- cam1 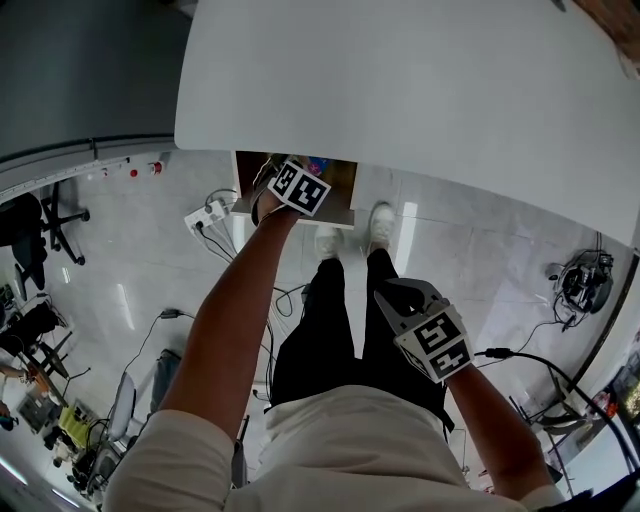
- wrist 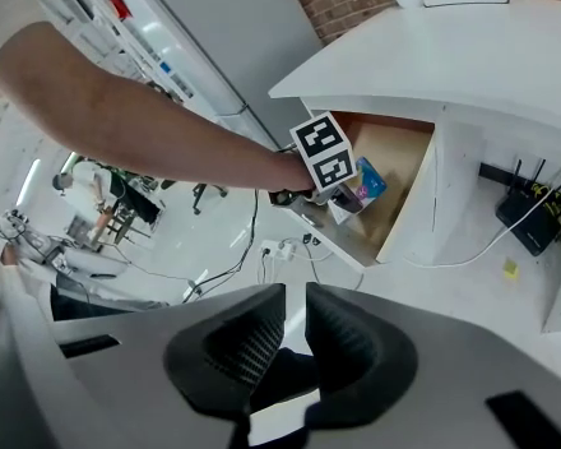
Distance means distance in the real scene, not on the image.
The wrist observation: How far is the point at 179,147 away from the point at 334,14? approx. 95.7 centimetres
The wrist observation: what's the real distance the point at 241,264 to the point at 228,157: approx. 116.6 centimetres
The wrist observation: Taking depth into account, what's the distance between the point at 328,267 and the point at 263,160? approx. 82.9 centimetres
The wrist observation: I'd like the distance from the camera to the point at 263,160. approx. 23.3 centimetres
